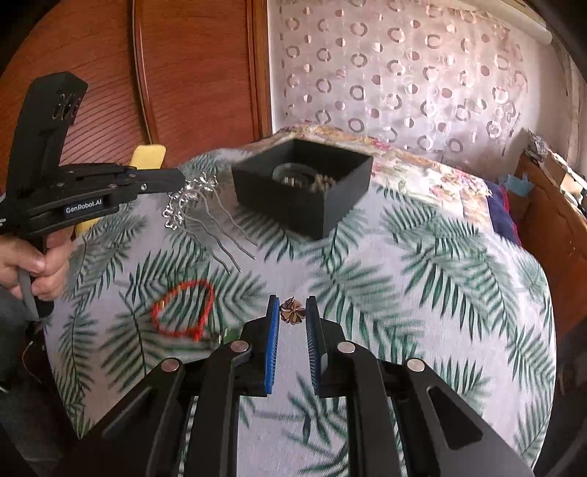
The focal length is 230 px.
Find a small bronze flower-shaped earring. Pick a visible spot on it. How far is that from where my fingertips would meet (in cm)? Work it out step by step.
Where the fingertips would meet: pixel (294, 309), depth ~ 12.9 cm
Small bronze flower-shaped earring: pixel (292, 311), depth ~ 12.3 cm
Forward = object depth - fingertip depth = 12.3 - 12.9 = -0.6 cm
Right of the fingertips ~ -0.1 cm
Down from the fingertips ~ -0.1 cm
Distance = sqrt(forward**2 + right**2 + down**2) = sqrt((-0.6)**2 + (-0.1)**2 + (-0.1)**2) = 0.6 cm
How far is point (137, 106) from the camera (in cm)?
60.8
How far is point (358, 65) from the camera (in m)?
1.408
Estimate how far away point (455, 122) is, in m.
1.298
